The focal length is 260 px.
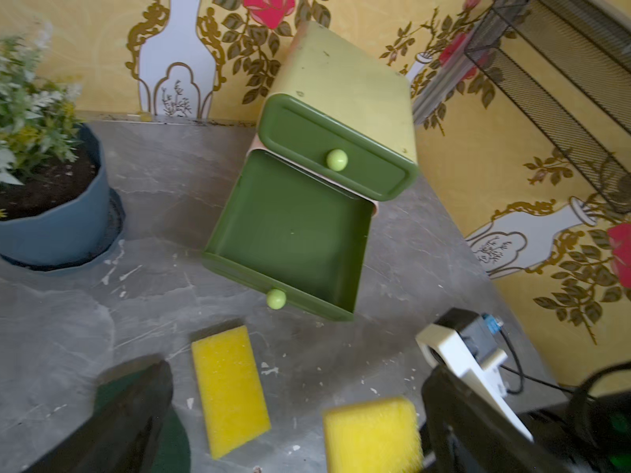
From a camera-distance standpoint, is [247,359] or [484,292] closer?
[247,359]

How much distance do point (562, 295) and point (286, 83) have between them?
2.407 ft

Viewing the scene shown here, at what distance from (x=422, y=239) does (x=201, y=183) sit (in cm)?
49.1

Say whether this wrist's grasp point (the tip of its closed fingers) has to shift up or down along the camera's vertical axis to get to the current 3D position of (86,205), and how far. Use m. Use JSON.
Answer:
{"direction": "up", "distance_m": 0.076}

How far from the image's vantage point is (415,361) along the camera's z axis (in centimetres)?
46.9

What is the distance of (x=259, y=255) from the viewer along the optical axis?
35.5 cm

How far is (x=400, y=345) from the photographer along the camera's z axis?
1.540 feet

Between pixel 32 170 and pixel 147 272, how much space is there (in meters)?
0.163

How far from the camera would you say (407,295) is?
53.2 centimetres

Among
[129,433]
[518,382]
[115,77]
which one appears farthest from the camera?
[518,382]

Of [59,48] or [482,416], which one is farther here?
[59,48]

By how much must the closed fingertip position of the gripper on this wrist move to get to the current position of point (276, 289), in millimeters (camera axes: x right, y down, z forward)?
(-39, 11, 215)

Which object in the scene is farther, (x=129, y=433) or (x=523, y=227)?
(x=523, y=227)

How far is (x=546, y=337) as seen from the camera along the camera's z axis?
26.50 inches

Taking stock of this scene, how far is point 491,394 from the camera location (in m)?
0.187

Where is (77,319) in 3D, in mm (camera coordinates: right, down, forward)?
(-272, 89, 281)

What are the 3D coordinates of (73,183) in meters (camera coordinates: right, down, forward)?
(-0.240, -0.049, 0.241)

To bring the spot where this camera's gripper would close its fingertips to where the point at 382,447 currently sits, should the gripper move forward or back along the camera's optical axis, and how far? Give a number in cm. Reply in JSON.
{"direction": "forward", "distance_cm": 9.9}

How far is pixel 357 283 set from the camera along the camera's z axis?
0.355 meters

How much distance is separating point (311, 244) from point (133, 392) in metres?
0.325

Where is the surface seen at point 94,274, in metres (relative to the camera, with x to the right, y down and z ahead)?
(-0.276, 0.044, 0.307)

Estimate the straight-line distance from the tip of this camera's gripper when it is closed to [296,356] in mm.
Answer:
305

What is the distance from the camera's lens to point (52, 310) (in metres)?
0.273

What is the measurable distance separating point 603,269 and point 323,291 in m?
0.603

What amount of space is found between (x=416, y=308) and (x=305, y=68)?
17.03 inches

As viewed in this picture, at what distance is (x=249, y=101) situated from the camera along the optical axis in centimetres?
54.8

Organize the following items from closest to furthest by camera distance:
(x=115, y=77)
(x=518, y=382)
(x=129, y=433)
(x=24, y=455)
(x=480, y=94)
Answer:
1. (x=129, y=433)
2. (x=24, y=455)
3. (x=115, y=77)
4. (x=518, y=382)
5. (x=480, y=94)
